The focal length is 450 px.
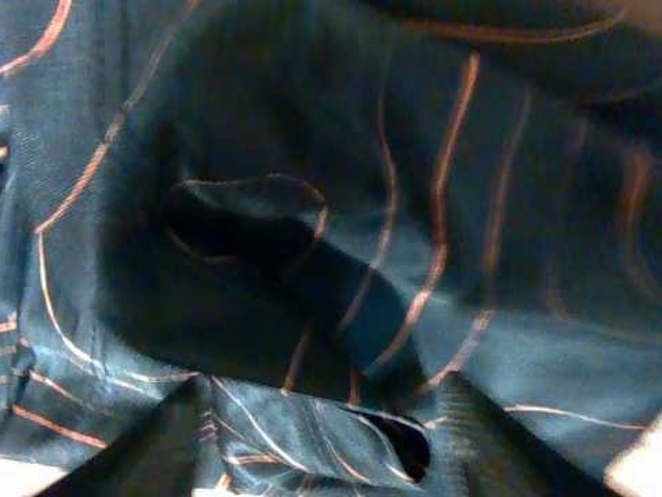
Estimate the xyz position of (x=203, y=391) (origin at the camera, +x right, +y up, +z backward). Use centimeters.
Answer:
(-2.5, -2.8, -8.7)

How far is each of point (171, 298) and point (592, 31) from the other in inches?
4.42

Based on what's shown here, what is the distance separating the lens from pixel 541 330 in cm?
12.2

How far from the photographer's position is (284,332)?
0.388 ft

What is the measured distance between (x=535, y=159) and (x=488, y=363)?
5.9cm

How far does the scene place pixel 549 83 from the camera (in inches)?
3.84

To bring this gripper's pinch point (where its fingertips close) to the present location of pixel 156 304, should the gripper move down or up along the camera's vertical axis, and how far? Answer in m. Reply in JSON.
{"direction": "up", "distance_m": 0.020}

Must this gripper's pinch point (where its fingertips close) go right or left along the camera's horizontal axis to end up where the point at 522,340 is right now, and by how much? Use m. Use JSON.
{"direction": "right", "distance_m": 0.055}

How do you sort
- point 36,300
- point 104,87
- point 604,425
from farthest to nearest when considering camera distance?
point 604,425 > point 36,300 > point 104,87

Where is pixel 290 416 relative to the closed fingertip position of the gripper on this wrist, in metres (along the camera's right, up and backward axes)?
(-0.010, -0.016, -0.038)

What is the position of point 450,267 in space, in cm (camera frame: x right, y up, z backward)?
(3.0, -0.5, -11.5)

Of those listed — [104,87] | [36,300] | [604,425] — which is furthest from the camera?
[604,425]

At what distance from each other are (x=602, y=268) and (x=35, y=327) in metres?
0.15

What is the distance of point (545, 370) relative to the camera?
0.13 m

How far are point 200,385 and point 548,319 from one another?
90mm

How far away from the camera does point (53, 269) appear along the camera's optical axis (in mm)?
111

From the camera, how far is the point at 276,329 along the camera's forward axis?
11.8cm

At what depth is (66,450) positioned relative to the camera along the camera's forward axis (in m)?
0.14

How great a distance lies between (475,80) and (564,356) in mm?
82

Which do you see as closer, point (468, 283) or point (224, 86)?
point (224, 86)

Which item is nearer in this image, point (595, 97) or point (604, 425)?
point (595, 97)

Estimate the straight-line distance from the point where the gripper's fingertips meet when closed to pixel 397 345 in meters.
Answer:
0.04

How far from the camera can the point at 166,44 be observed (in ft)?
0.29

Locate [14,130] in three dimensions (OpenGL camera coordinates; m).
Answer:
(-0.071, 0.026, -0.098)

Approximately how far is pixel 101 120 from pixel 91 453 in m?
0.11

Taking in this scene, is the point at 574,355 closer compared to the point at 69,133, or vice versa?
the point at 69,133

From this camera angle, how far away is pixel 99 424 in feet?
0.44
